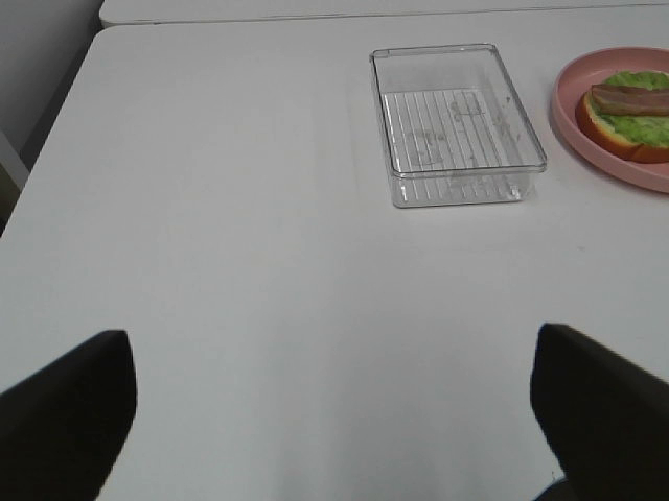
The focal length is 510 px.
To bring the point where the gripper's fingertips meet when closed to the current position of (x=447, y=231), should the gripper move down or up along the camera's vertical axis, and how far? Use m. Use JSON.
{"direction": "up", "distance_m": 0.029}

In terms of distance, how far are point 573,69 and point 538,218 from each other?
0.209 metres

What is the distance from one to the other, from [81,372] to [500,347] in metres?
0.337

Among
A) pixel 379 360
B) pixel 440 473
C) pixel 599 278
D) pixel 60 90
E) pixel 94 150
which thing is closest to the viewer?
pixel 440 473

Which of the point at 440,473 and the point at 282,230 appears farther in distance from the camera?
the point at 282,230

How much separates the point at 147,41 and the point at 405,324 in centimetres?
49.4

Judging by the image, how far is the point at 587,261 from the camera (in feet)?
1.413

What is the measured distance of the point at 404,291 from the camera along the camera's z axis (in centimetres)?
41.3

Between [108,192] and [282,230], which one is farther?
[108,192]

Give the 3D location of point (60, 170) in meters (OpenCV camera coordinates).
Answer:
(-0.265, -0.056, 0.507)

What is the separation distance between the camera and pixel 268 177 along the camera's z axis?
0.498 metres

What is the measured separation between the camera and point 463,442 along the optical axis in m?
0.338

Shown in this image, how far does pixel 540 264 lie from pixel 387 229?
130 mm

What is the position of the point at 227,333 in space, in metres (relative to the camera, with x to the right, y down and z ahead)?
(-0.080, 0.080, 0.391)

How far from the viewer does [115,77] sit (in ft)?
1.984

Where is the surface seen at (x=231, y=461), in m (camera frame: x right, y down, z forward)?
(-0.065, 0.150, 0.332)

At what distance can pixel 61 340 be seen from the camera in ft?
1.276

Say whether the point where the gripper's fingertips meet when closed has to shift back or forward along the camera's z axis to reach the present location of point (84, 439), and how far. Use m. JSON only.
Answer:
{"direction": "back", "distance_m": 0.023}

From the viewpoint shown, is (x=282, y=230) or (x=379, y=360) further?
(x=282, y=230)

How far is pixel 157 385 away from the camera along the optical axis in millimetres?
366

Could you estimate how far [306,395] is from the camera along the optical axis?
0.360 meters

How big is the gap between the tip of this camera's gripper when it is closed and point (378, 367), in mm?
263

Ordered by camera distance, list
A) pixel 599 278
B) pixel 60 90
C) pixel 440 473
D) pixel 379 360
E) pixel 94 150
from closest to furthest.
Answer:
1. pixel 440 473
2. pixel 379 360
3. pixel 599 278
4. pixel 94 150
5. pixel 60 90

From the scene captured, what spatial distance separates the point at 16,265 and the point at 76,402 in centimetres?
40.3

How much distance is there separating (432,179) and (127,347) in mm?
354

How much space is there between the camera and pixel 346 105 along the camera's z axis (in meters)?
0.568

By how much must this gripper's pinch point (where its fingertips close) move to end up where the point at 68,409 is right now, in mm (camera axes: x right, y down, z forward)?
(-47, 1, -28)
